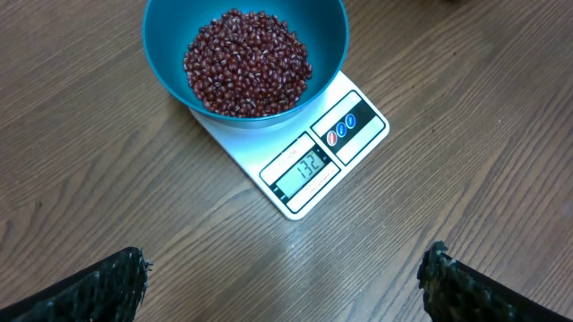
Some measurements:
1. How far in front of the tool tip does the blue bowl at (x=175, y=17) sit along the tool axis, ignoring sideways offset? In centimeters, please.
About 22.6 centimeters.
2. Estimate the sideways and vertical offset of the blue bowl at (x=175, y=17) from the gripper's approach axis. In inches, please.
It's 4.0 inches left and 3.0 inches up in the gripper's frame.
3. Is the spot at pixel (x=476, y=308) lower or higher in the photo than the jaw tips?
The spot at pixel (x=476, y=308) is lower in the photo.
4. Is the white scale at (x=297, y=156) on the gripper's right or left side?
Right.
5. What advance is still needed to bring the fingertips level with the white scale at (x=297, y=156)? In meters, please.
Approx. 0.199 meters.
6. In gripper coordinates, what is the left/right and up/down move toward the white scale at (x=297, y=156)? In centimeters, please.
Move 1.0 centimeters right and 5.3 centimeters down.
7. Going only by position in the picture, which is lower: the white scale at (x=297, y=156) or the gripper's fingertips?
The gripper's fingertips are lower in the picture.
